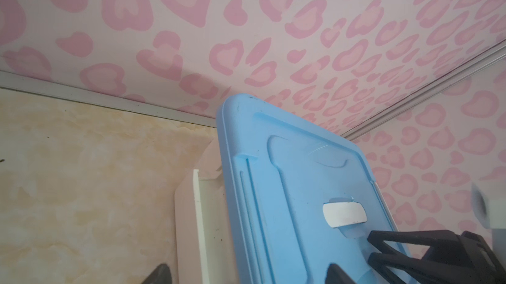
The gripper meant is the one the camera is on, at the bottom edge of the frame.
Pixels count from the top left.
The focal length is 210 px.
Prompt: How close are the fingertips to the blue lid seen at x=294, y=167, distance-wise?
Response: 13.3 centimeters from the fingertips.

